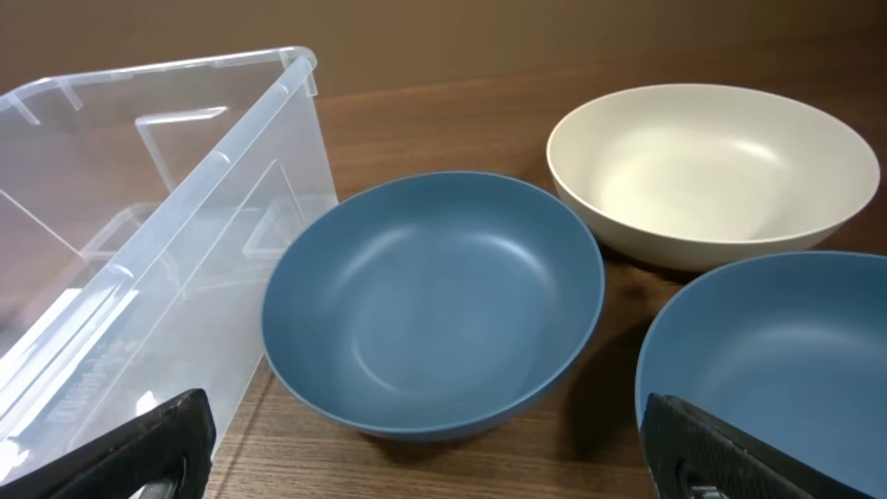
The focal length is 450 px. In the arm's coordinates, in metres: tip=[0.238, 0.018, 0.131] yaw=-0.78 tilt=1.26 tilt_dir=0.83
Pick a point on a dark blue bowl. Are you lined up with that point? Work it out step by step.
Dark blue bowl: pixel (433, 297)
Going straight down, the gripper lands: below the picture
Error right in the picture ≈ -0.025 m
Error up in the picture ≈ 0.161 m
Picture right, in the arm's axes = (cos(yaw), sin(yaw)) = (cos(-0.78), sin(-0.78)) = (0.711, -0.703)
Picture up, in the arm's axes = (-sin(yaw), cos(yaw)) = (0.703, 0.711)
Move = error right * picture right + error up * picture up = -0.025 * (0.711, -0.703) + 0.161 * (0.703, 0.711) = (0.095, 0.132) m
Goal = tip + move = (0.238, 0.018) + (0.095, 0.132) = (0.333, 0.150) m
Length of the move = sqrt(0.095^2 + 0.132^2) = 0.163 m
Lined up (within 0.02 m)? 0.163 >= 0.02, so no
